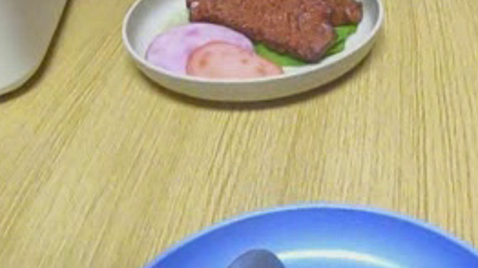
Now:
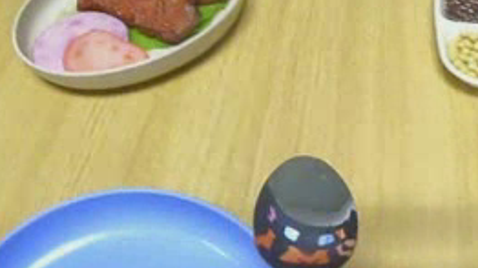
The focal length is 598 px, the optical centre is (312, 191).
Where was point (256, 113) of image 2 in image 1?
[415, 136]
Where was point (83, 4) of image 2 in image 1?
[196, 15]
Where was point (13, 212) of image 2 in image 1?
[143, 229]
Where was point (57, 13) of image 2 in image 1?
[165, 23]
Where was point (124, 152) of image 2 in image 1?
[273, 169]
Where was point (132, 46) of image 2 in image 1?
[262, 60]
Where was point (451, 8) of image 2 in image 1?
out of view
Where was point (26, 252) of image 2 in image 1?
out of view
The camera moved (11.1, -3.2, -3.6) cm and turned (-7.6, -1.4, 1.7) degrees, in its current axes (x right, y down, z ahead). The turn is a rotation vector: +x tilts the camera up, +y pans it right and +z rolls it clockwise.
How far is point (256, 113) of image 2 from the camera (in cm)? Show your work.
Match in image 1: (415, 136)
Lens distortion: too large to triangulate
Estimated depth ≈ 40.2 cm
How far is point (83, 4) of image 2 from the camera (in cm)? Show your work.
Match in image 1: (196, 15)
Lens distortion: too large to triangulate
Estimated depth ≈ 47.0 cm
